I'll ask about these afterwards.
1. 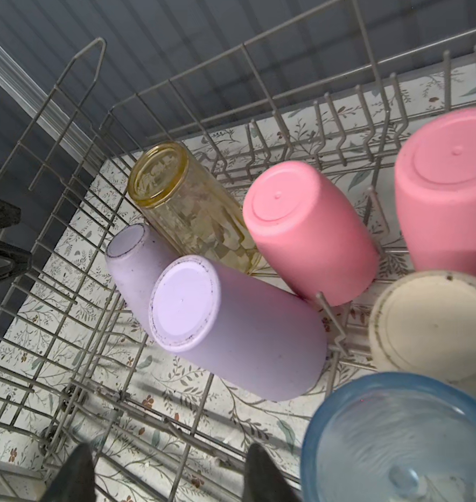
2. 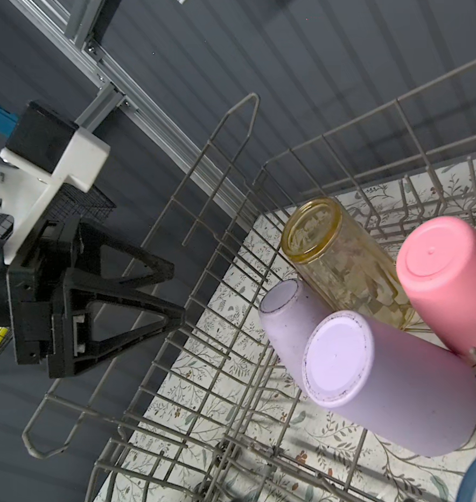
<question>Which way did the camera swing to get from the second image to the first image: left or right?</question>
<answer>right</answer>
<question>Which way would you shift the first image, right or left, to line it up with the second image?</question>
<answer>right</answer>
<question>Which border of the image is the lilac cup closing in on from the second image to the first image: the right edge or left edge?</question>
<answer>left edge</answer>
